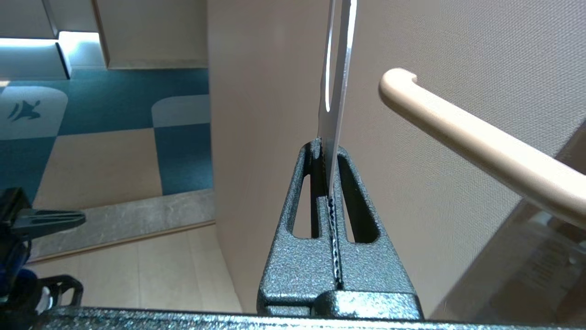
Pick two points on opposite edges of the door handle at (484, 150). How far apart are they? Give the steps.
Actual span ≈ 1.8 cm
Edge pixels: (476, 165), (498, 128)
Span in pixels = √((498 − 476)² + (165 − 128)²) = 43 px
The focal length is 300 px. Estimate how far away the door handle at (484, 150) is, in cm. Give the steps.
Depth = focal length × actual span ÷ span in pixels = 300 × 1.8 ÷ 43 = 12.6 cm
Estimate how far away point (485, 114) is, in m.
0.199
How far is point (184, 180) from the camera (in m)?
1.551
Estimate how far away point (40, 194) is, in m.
1.349
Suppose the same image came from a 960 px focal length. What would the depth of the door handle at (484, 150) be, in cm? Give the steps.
Depth = focal length × actual span ÷ span in pixels = 960 × 1.8 ÷ 43 = 40.2 cm
